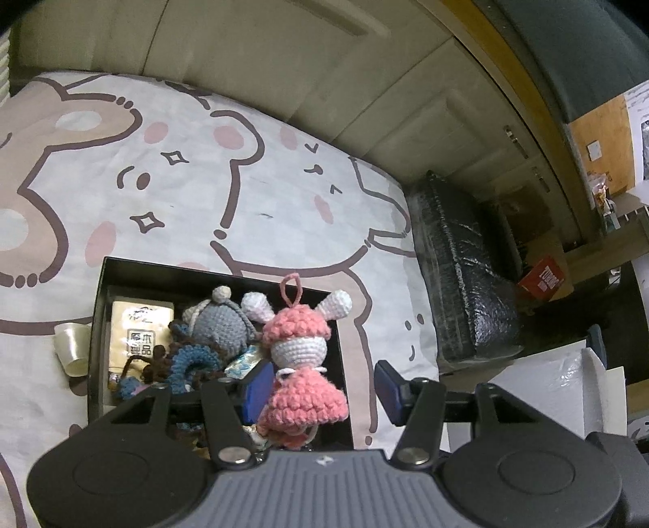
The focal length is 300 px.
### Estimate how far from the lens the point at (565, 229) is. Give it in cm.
about 74.0 cm

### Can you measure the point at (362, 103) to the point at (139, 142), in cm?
about 33.0 cm

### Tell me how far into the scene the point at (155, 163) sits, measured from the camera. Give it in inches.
about 11.1 in

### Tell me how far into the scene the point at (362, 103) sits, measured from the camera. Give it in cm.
about 40.5 cm

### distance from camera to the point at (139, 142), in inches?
about 10.9 in

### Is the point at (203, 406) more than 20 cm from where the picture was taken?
no

